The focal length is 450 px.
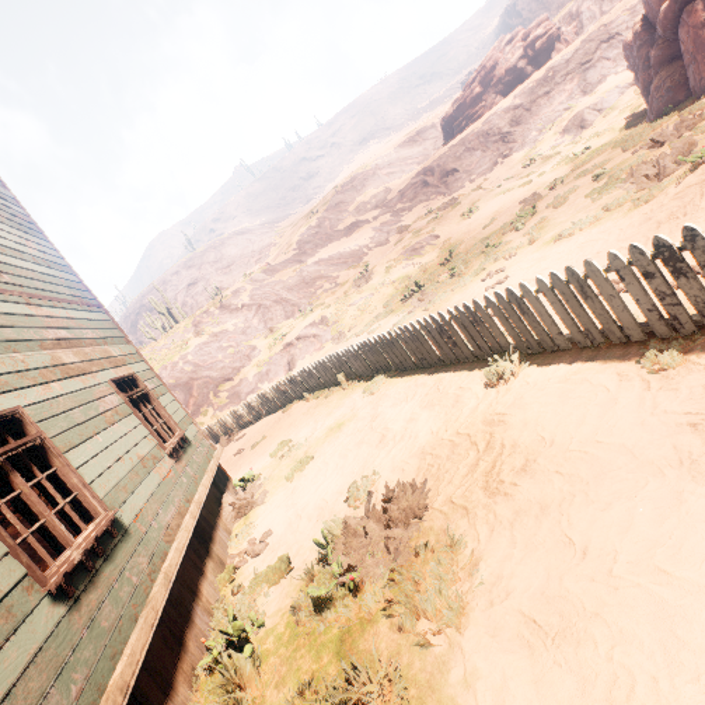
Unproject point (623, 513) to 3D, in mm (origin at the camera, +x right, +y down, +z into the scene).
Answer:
(1776, 1061, 3091)

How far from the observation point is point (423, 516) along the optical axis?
4517 mm

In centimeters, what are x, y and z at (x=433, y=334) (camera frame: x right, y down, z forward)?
(143, -33, 812)

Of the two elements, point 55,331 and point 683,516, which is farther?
point 55,331

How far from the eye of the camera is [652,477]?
321 cm

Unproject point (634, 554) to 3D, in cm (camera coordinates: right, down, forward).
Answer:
(167, 120, 279)

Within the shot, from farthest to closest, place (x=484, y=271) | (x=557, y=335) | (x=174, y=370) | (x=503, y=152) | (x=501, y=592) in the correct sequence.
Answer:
(x=503, y=152), (x=174, y=370), (x=484, y=271), (x=557, y=335), (x=501, y=592)

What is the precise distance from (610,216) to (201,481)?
33.3 feet

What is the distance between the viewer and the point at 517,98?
39.0 m

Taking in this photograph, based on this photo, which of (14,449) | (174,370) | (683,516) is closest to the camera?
(683,516)

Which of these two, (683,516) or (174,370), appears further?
(174,370)

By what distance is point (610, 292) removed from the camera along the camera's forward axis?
4.77m

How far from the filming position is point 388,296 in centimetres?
2293

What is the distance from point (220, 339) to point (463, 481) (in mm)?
28424

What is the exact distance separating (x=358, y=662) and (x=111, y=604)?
2.31 m

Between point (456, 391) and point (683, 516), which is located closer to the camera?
point (683, 516)

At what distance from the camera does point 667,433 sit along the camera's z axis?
138 inches

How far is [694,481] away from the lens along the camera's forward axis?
2985 millimetres

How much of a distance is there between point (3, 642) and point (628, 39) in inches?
1176

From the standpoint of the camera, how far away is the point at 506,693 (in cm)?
252

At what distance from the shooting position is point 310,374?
45.9 feet

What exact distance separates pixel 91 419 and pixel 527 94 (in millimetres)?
43636

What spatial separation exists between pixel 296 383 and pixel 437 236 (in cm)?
1479
